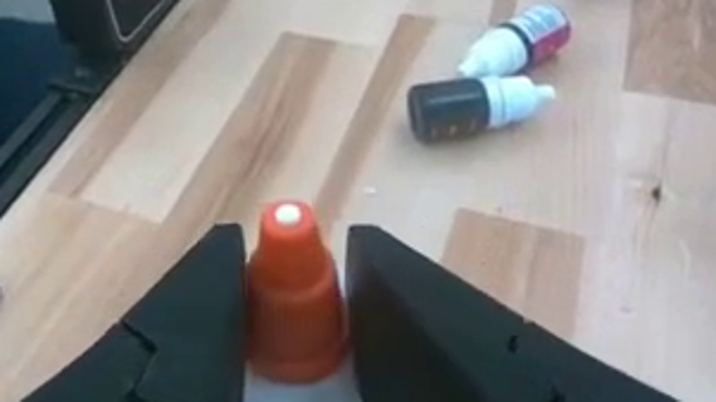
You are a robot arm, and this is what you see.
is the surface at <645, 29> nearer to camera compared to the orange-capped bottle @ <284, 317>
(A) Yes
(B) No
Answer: B
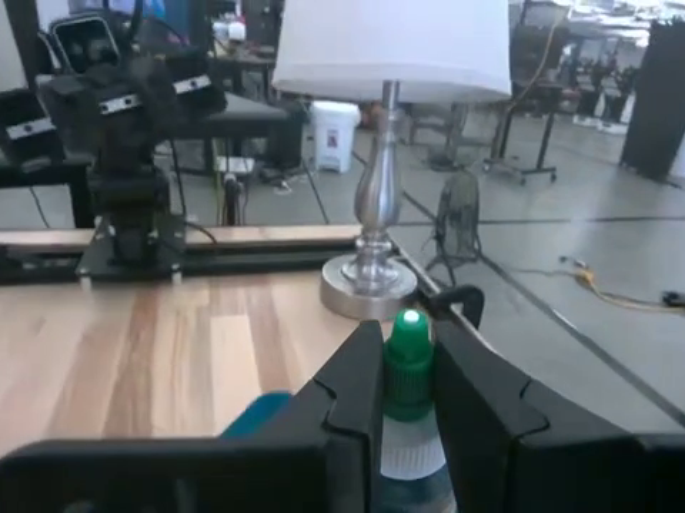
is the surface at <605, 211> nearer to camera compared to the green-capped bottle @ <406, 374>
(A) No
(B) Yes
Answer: A
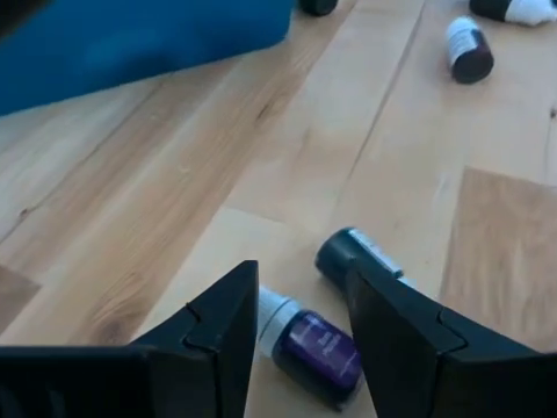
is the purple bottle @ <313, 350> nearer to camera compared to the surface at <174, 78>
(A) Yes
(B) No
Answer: A
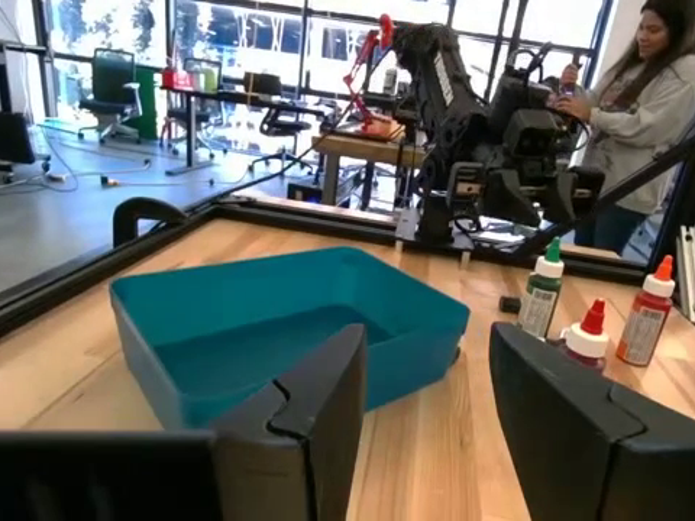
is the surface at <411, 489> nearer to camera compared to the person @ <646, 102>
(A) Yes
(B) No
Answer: A
